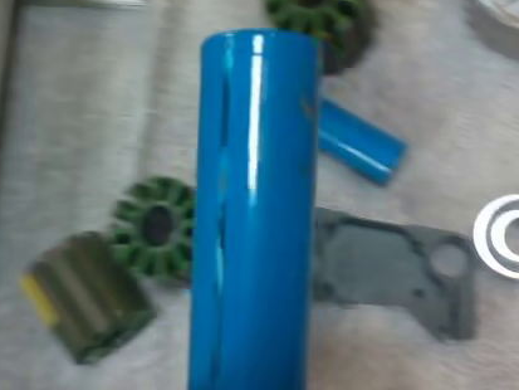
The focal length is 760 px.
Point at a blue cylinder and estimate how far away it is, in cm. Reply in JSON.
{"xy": [256, 261], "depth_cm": 8.2}
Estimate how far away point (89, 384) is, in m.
0.315
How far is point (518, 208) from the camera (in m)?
0.281
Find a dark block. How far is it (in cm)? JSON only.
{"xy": [87, 301], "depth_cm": 28.8}
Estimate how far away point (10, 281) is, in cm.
33.2
